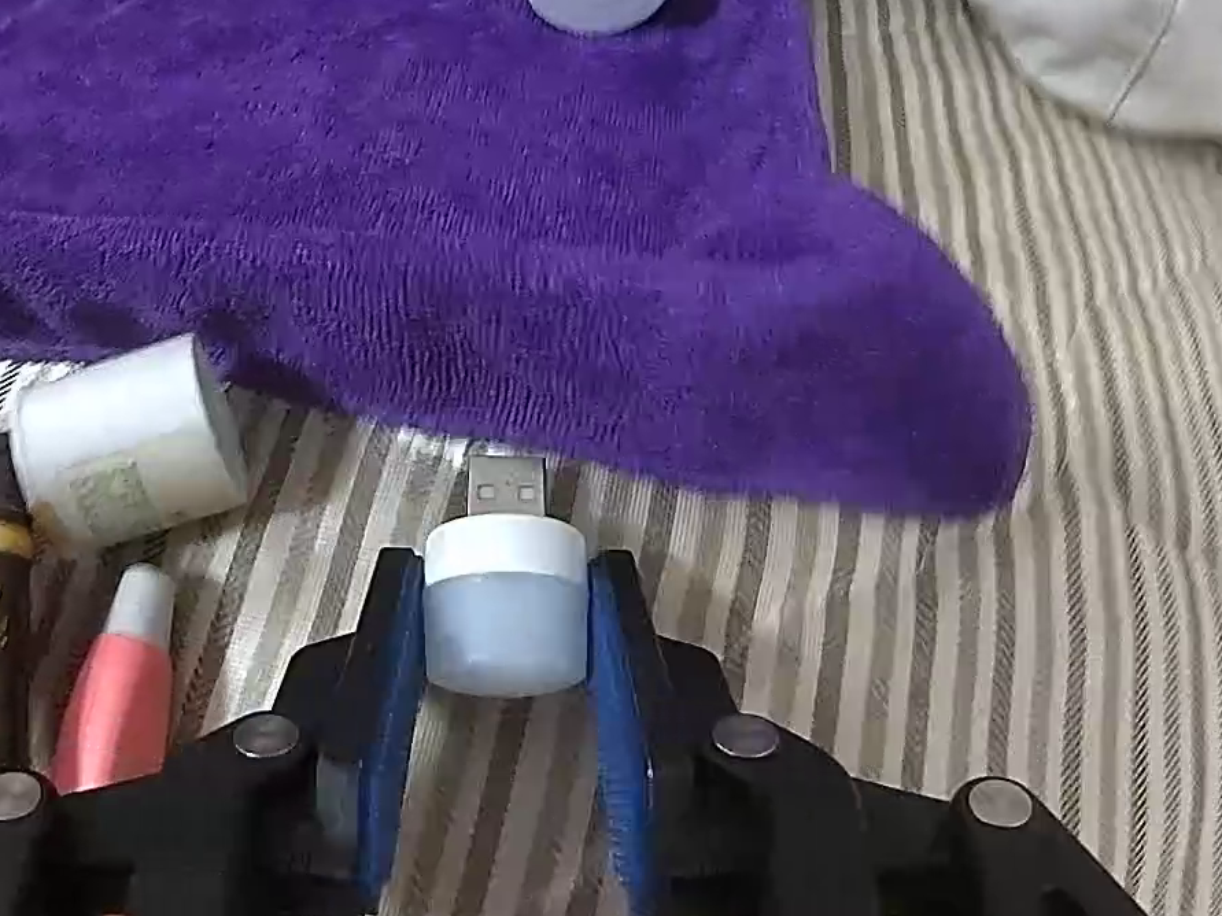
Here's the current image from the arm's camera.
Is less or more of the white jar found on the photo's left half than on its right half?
More

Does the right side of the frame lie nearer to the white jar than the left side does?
No

